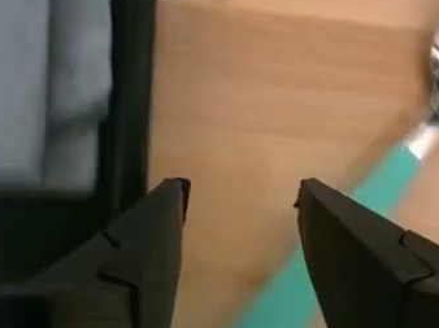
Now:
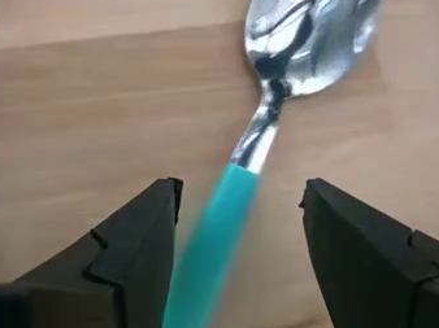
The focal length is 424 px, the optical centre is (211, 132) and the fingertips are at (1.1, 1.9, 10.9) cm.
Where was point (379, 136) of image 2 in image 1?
out of view
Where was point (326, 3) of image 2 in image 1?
out of view
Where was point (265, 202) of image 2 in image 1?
[418, 184]
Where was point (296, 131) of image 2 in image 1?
out of view
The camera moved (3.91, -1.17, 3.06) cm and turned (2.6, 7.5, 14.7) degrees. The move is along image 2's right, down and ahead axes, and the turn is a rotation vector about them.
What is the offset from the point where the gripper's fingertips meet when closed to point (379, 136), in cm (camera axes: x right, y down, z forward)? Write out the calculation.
In image 1: out of view, so can't triangulate
Depth ≈ 14.4 cm
Right of the camera = (x - centre x) · depth / focal length = (379 - 211) · 14.4 / 424 = 5.7 cm
Down from the camera = (y - centre y) · depth / focal length = (136 - 132) · 14.4 / 424 = 0.1 cm
From the fingertips = (right, down, depth) - fingertips = (5.7, 0.1, 14.4) - (1.1, 1.9, 10.9) = (4.6, -1.8, 3.5) cm
Between the fingers? no
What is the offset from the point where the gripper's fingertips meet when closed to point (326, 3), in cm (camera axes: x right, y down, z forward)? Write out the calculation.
In image 1: out of view, so can't triangulate
Depth ≈ 13.3 cm
Right of the camera = (x - centre x) · depth / focal length = (326 - 211) · 13.3 / 424 = 3.6 cm
Down from the camera = (y - centre y) · depth / focal length = (3 - 132) · 13.3 / 424 = -4.0 cm
From the fingertips = (right, down, depth) - fingertips = (3.6, -4.0, 13.3) - (1.1, 1.9, 10.9) = (2.5, -5.9, 2.4) cm
Between the fingers? no
